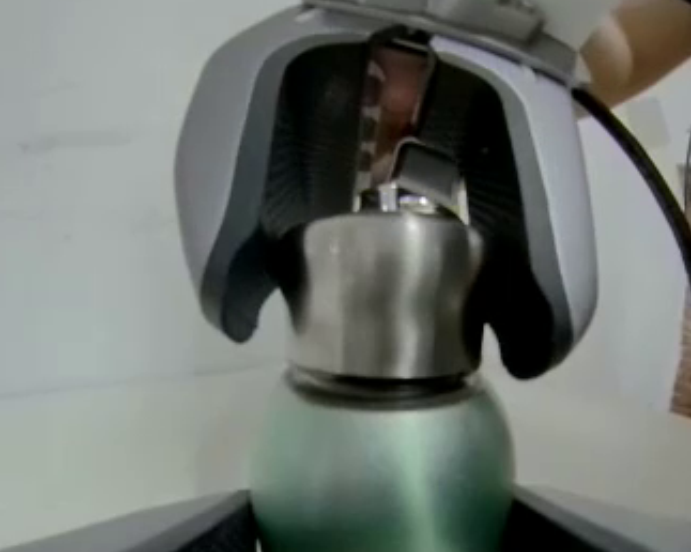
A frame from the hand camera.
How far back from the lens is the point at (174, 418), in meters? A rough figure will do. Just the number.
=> 0.28
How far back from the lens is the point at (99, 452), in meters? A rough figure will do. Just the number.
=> 0.21
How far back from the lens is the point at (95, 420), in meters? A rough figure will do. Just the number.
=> 0.26
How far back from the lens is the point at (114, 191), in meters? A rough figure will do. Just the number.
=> 0.34
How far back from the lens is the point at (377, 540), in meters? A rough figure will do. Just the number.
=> 0.07
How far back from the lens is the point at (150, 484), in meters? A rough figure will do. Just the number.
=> 0.19
